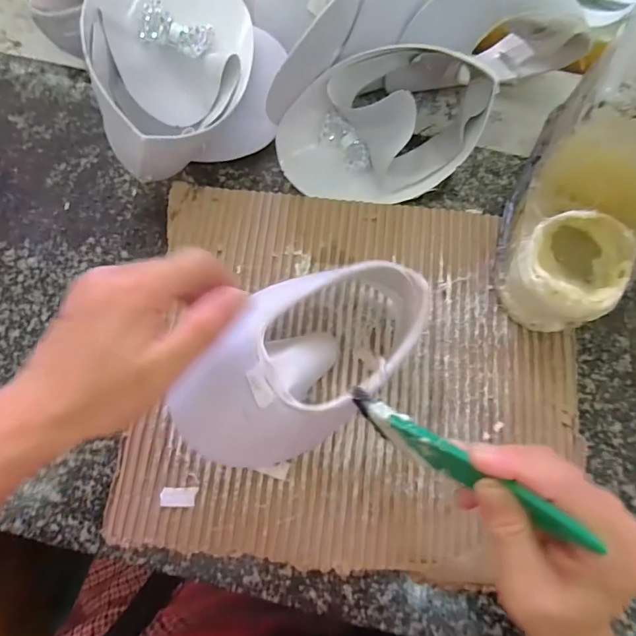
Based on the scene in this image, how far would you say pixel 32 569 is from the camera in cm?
51.5

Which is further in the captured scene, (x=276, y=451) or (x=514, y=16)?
(x=514, y=16)

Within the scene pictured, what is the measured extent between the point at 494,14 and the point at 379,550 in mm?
414

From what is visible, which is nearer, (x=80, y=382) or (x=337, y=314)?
(x=80, y=382)

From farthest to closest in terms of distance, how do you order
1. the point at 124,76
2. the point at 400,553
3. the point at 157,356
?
the point at 124,76
the point at 400,553
the point at 157,356

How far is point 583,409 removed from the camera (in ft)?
1.060

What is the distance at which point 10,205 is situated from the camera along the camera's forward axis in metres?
0.368

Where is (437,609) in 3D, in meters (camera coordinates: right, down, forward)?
(0.080, 0.195, 0.289)

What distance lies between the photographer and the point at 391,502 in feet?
0.987

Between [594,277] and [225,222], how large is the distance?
11.18 inches

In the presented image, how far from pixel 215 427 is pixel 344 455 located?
0.095 m

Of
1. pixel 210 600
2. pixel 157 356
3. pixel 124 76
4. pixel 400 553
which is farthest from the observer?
pixel 210 600

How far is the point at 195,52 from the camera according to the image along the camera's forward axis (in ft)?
1.115

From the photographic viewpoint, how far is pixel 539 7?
346 mm

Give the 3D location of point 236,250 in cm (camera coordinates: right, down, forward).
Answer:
(-6.6, -5.5, 35.0)

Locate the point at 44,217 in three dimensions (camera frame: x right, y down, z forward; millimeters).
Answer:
(-232, -85, 365)

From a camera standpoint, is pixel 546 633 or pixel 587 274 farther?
pixel 587 274

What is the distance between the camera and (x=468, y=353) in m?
0.329

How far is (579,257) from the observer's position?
1.045 ft

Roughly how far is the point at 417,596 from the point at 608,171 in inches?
12.23

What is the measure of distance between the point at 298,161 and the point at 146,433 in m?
0.248

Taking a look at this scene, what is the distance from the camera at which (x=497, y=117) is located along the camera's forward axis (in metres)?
0.413

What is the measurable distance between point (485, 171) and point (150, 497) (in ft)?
1.221
